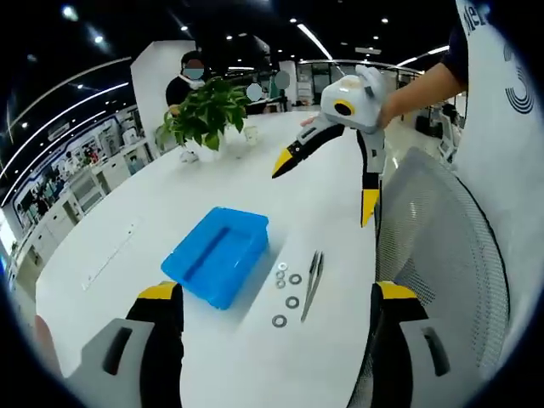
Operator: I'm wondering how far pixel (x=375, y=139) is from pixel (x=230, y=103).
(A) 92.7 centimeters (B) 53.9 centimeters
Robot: (B)
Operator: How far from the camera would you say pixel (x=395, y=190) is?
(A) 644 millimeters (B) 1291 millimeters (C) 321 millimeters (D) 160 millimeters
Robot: (C)
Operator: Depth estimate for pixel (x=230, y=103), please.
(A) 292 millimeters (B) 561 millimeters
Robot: (B)
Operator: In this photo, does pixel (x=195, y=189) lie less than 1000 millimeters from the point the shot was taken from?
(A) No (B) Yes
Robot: (B)
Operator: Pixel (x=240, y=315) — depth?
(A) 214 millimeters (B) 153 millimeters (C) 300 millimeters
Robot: (A)
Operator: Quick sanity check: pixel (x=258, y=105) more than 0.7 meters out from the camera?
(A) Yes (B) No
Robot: (A)
